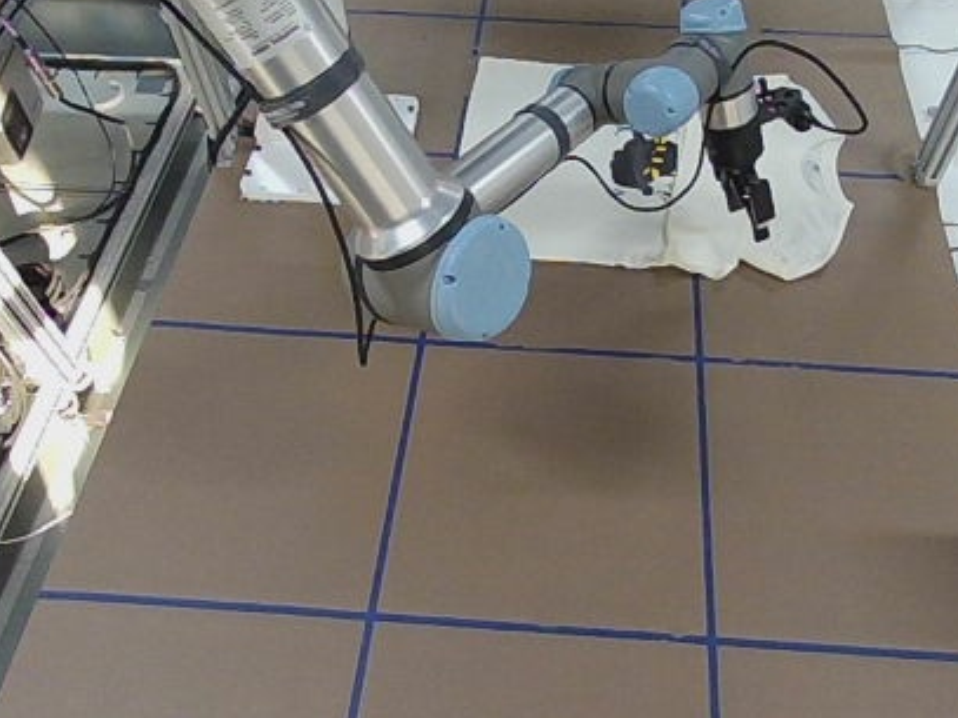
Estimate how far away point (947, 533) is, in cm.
108.6
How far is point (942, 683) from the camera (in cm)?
97.8
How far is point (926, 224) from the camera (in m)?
1.394
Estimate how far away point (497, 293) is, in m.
0.799
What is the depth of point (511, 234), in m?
0.793
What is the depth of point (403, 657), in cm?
99.3
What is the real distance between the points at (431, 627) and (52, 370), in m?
1.520
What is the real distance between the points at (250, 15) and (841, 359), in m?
0.915
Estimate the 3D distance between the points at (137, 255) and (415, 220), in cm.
194.6
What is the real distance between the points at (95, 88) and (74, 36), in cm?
45.8
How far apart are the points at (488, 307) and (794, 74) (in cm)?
109.8
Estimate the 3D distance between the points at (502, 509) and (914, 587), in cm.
50.6
